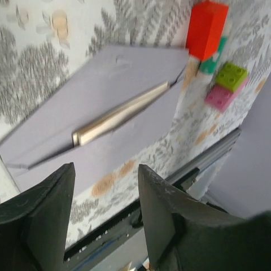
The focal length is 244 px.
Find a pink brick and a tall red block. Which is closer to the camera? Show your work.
Pink brick: pixel (219, 97), depth ≈ 37.5 cm
Tall red block: pixel (206, 23), depth ≈ 23.5 cm
Comparison: 23.5 < 37.5
Closer: tall red block
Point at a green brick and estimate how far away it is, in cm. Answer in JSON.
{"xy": [231, 74], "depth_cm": 35.7}
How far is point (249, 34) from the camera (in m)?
0.357
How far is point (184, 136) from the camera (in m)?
0.425
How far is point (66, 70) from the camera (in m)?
0.182
